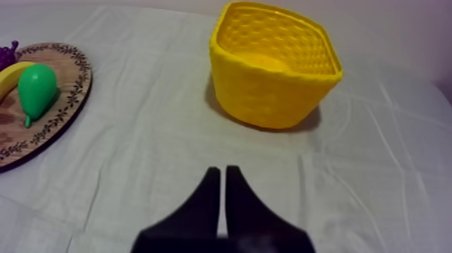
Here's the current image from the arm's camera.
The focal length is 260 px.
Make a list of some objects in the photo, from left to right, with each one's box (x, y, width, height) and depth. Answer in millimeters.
round wooden tray: [0, 43, 91, 130], 262 mm
green toy pear: [17, 64, 41, 64], 287 mm
yellow basket: [210, 2, 132, 127], 463 mm

